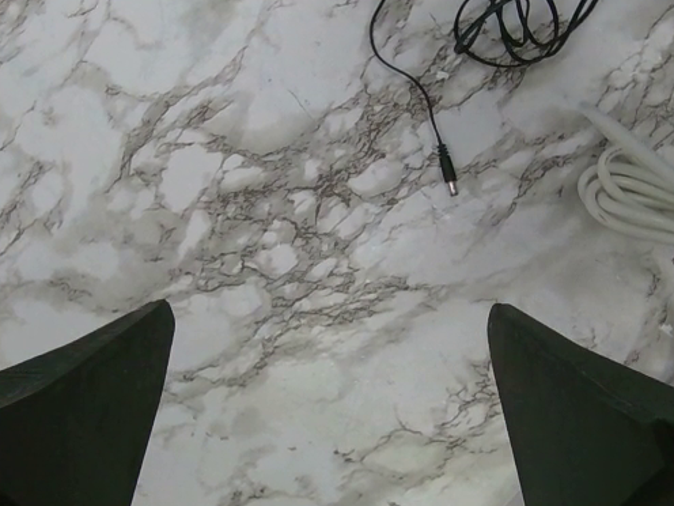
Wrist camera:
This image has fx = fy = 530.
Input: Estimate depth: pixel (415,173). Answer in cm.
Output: approx. 37.1 cm
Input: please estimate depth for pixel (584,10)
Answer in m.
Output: approx. 0.343 m
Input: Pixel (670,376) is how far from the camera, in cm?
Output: approx. 33.6 cm
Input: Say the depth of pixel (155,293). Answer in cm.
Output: approx. 42.0 cm
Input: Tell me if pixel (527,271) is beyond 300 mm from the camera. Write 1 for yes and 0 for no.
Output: 1
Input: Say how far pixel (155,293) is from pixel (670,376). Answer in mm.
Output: approx. 370 mm
